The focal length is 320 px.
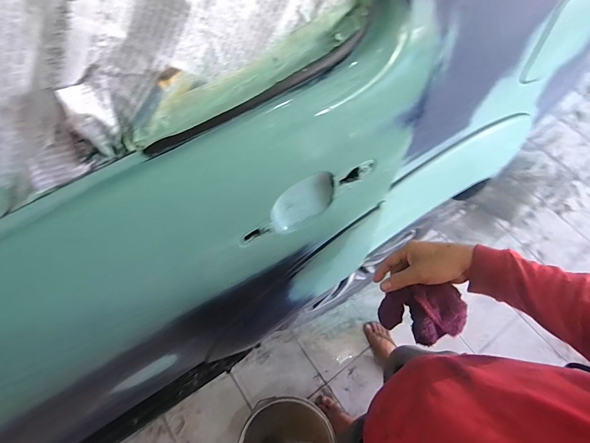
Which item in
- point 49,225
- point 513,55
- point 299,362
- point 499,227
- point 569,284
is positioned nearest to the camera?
point 569,284

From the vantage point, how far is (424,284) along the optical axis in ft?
1.51

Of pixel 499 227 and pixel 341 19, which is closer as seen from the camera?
pixel 341 19

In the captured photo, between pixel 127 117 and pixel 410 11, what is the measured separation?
290 millimetres

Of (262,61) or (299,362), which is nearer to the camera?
(262,61)

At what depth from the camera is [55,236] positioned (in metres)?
1.10

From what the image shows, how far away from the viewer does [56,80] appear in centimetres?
22.5

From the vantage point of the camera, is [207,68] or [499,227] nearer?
[207,68]

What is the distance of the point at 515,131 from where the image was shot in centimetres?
81.7

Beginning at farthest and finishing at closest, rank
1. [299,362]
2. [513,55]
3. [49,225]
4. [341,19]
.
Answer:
[299,362], [49,225], [513,55], [341,19]

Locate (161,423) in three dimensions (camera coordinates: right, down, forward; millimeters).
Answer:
(-530, 802, 1271)

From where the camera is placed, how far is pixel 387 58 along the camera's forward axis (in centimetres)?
34.9

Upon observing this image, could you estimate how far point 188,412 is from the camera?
1296 mm

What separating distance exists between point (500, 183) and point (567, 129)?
81.3 centimetres

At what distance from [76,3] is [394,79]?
1.016 feet

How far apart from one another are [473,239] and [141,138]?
1.79 meters

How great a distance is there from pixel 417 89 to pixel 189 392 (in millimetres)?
1093

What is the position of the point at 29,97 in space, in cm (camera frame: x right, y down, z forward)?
(-18.8, -8.8, 22.8)

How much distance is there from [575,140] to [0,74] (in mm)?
2826

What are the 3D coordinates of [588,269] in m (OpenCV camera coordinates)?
(1.571, 0.256, 1.719)

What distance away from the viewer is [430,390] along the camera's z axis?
1.219 feet

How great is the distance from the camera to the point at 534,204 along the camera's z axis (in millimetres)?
1838

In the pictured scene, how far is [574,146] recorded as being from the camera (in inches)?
82.01
